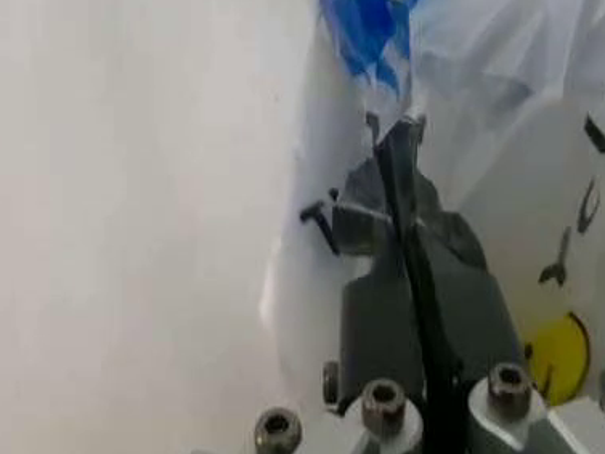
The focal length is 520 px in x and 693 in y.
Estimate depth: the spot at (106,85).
The distance between the lens and the spot at (106,85) is 54.7 cm.
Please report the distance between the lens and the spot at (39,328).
From the viewpoint of this photo, the spot at (39,328) is 69.4 cm away.
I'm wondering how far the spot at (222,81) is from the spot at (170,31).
The actual distance between the spot at (170,31) and the spot at (222,81) is close to 6.3 cm.
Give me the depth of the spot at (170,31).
In camera coordinates, the spot at (170,31) has a depth of 49.5 cm.
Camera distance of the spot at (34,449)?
From where the picture was taken, the spot at (34,449) is about 76.5 cm away.
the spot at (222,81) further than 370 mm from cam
yes
